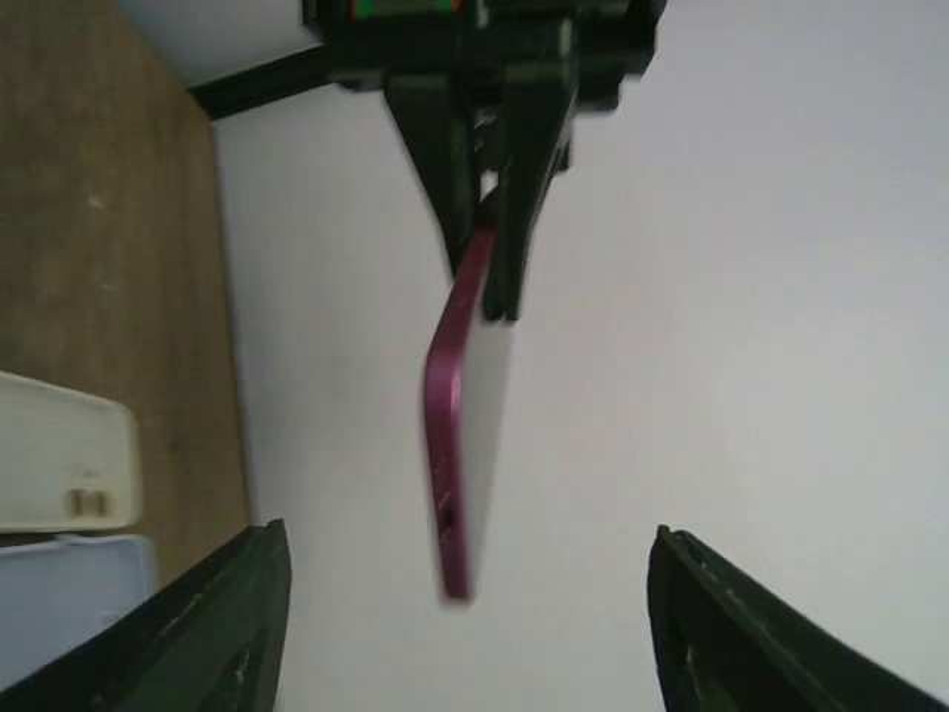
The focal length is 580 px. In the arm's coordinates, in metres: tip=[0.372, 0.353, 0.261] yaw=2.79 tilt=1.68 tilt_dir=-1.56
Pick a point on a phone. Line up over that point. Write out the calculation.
Phone: pixel (469, 355)
Where the gripper would land: left of the picture
Gap right in the picture ≈ -0.032 m (measured in the arm's xy plane; from this camera angle, the point appears right of the landing spot)
Gap up in the picture ≈ 0.028 m
Picture right, in the arm's axes = (cos(yaw), sin(yaw)) = (cos(2.79), sin(2.79)) = (-0.939, 0.344)
Picture up, in the arm's axes = (-sin(yaw), cos(yaw)) = (-0.344, -0.939)
Move = gap right × picture right + gap up × picture up = -0.032 × (-0.939, 0.344) + 0.028 × (-0.344, -0.939) = (0.020, -0.037) m
Target = tip + move = (0.372, 0.353) + (0.020, -0.037) = (0.392, 0.316) m
Distance to move = √(0.020² + (-0.037)²) = 0.042 m
Lined up to begin with (within 0.02 m)? 0.042 ≥ 0.02, so no
